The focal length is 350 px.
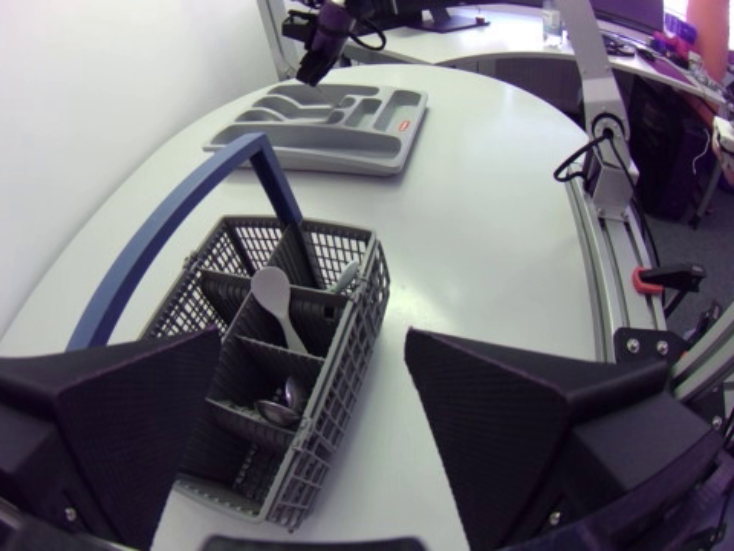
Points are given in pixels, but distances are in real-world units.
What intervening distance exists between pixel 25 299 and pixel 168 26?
0.78 m

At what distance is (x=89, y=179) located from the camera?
55.1 centimetres

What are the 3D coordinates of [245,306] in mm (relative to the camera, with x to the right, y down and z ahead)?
(-85, 23, 233)

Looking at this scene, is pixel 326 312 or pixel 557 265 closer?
pixel 326 312

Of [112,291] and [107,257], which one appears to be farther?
[107,257]

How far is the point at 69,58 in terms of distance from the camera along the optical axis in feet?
1.33

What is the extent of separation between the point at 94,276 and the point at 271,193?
0.42 meters

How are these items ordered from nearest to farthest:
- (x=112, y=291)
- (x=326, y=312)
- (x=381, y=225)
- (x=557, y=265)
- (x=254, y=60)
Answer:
(x=112, y=291), (x=326, y=312), (x=557, y=265), (x=381, y=225), (x=254, y=60)

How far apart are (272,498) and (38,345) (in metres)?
0.51

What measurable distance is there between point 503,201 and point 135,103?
82.4cm

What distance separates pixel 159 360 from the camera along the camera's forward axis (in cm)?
6.2

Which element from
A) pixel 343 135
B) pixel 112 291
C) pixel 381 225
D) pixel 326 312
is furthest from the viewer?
pixel 343 135

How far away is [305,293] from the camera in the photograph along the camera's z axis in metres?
0.25

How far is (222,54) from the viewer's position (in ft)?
2.89

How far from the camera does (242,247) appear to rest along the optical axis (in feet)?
1.05

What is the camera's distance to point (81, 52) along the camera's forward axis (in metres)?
0.43

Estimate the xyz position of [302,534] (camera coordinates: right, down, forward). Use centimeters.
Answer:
(-4.3, 21.6, 22.4)

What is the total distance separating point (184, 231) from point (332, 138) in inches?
11.35

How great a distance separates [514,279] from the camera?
365 millimetres

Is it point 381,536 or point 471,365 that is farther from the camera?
point 381,536

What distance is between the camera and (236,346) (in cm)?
22.5

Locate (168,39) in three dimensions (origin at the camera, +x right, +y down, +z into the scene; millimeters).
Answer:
(-511, -638, 659)

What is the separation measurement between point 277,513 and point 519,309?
29.1 centimetres
